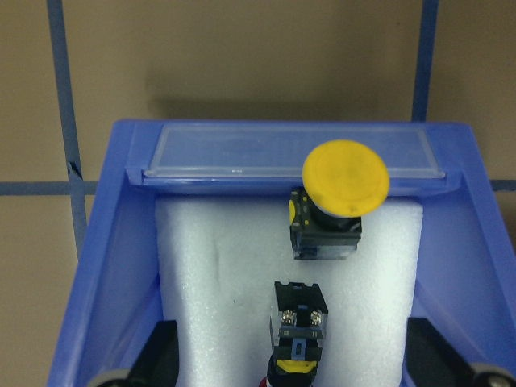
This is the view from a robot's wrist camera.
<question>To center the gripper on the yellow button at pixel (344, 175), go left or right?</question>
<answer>right</answer>
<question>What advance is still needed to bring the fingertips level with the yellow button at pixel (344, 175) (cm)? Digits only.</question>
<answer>1.1</answer>
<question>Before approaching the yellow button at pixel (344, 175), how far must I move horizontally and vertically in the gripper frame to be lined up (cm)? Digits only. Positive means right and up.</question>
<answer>2.4, 6.5</answer>
